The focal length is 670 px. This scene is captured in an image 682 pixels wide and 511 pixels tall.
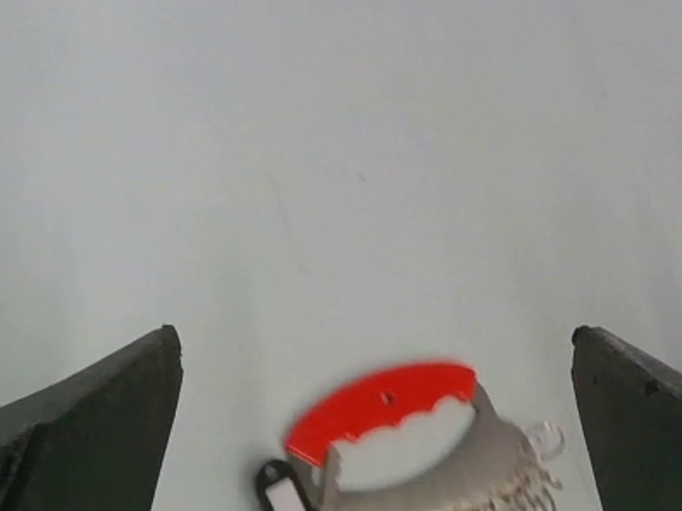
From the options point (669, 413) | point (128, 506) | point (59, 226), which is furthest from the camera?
point (59, 226)

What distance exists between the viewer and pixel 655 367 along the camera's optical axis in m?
0.11

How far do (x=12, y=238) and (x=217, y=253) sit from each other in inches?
3.55

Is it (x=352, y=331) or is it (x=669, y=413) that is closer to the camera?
(x=669, y=413)

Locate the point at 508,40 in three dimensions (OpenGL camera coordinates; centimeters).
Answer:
(13.1, 16.7, -51.8)

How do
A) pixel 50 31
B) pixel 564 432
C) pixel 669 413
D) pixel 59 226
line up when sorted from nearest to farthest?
pixel 669 413 < pixel 59 226 < pixel 50 31 < pixel 564 432

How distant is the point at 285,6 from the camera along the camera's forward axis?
0.43m

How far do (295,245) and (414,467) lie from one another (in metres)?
0.13

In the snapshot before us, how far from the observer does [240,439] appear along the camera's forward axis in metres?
0.30

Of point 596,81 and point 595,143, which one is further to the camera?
point 596,81

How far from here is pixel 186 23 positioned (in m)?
0.39

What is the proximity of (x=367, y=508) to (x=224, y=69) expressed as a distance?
9.79 inches

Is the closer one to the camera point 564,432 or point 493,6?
point 564,432

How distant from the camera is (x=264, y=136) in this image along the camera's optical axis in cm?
37.9

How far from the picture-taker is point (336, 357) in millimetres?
341

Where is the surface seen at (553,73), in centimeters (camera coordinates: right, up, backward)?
(16.9, 14.5, -52.7)

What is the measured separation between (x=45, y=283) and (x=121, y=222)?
1.77 inches

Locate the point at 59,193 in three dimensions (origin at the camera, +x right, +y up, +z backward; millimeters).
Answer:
(-129, 28, -316)

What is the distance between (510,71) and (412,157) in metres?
0.14

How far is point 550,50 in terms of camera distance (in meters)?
0.54

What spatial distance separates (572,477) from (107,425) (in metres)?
0.33

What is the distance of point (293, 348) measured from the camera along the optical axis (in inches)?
13.12

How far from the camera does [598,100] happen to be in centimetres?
53.8
